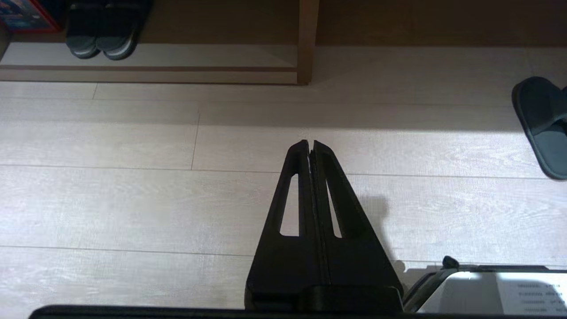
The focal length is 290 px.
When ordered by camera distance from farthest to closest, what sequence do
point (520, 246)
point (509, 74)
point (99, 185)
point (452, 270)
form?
1. point (509, 74)
2. point (99, 185)
3. point (520, 246)
4. point (452, 270)

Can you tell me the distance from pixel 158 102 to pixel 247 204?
0.381 meters

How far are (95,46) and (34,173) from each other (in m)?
0.360

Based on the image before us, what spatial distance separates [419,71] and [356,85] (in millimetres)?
183

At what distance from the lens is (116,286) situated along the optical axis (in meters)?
0.628

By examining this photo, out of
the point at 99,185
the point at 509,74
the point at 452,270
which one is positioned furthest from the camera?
the point at 509,74

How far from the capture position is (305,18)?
0.583 m

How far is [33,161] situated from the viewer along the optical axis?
733 millimetres

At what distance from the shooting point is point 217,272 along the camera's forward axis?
632mm

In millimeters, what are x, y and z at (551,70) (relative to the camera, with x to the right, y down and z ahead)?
(727, -245, 779)

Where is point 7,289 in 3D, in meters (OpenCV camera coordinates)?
(-0.613, 0.286, 0.628)

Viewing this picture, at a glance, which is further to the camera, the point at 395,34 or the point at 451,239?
the point at 395,34

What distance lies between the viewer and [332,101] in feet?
2.531

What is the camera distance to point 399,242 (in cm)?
64.4

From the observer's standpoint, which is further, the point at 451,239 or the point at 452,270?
the point at 451,239

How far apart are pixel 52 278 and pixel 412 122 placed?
932mm

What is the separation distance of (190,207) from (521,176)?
801mm

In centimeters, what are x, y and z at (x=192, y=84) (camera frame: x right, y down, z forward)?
(-26.0, -21.4, 80.3)

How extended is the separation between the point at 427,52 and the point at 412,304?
0.692 meters

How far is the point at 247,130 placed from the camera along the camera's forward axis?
29.56 inches

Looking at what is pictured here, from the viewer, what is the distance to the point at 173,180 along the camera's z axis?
2.325 feet

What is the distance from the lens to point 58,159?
2.408 feet

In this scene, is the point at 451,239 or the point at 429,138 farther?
the point at 429,138
